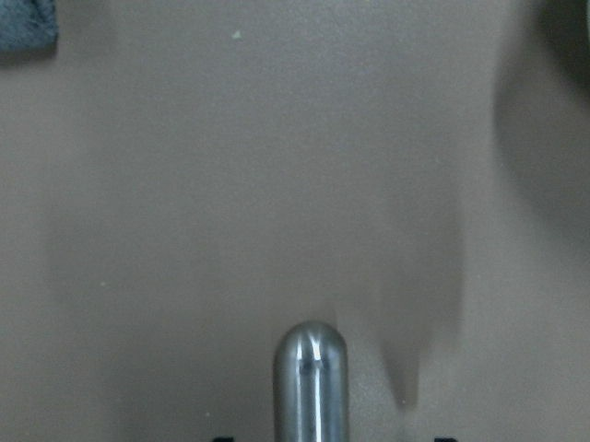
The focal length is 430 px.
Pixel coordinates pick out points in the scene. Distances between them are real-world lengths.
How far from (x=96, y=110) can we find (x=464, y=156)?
0.434 ft

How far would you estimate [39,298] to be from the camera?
156 mm

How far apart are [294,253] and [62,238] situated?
84mm

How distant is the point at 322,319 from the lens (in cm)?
16.1

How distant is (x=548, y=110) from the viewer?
6.10 inches

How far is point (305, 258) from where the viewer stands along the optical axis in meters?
0.158

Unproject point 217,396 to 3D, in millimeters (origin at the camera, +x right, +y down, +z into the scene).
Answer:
(-30, 68, 163)

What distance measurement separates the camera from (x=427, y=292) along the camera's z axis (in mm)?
161

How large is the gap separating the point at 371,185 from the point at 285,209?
0.108ft

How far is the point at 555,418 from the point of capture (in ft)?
0.557

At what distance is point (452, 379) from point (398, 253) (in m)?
0.055

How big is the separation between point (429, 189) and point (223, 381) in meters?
0.106

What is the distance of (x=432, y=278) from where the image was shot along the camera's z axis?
6.34 inches

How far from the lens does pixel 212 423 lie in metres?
0.164

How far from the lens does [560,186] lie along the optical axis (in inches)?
6.25

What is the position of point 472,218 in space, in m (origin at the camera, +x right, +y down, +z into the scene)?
(0.066, 0.000, 0.159)

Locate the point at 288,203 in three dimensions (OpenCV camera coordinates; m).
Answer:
(-0.003, -0.006, 0.155)
